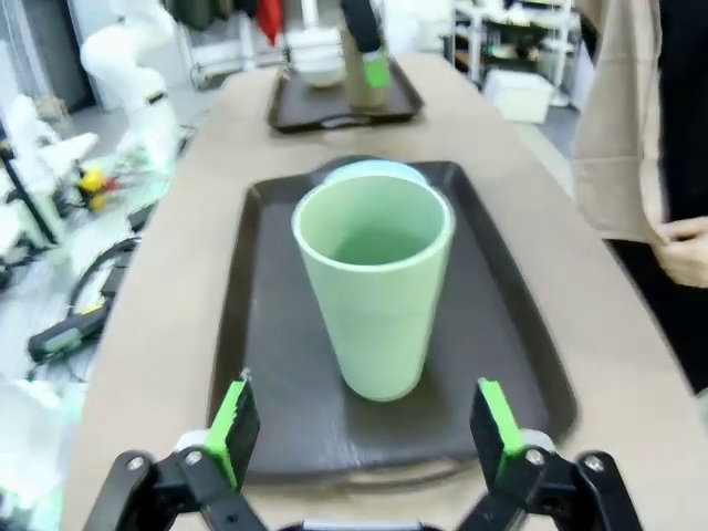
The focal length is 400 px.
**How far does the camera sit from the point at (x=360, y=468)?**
roughly 0.272 m

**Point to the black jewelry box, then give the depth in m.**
I can't see the black jewelry box here.

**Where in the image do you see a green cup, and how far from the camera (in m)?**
(x=374, y=282), 0.202 m

